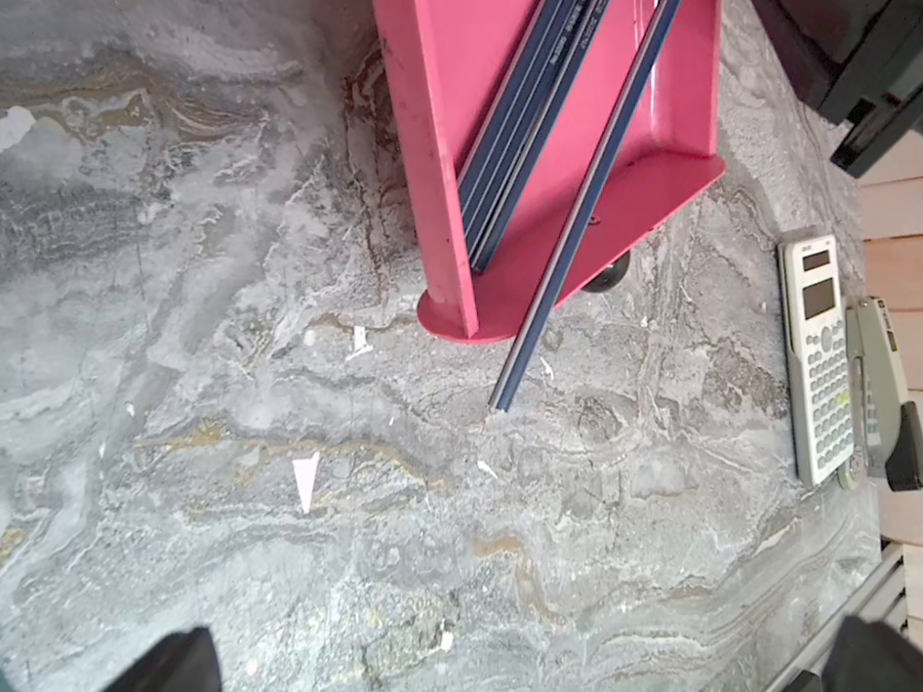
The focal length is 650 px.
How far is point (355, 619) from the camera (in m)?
0.238
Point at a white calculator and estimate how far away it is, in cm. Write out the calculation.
Location: (811, 259)
Opposite edges: (808, 237), (833, 471)
Size in the image = sqrt((833 - 808)^2 + (471 - 237)^2) = 235 px
Real size: about 17.1 cm
Depth = focal length * real size / size in the image = 650 * 17.1 / 235 = 47.3 cm
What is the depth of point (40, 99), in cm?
18.0
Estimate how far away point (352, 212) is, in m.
0.243
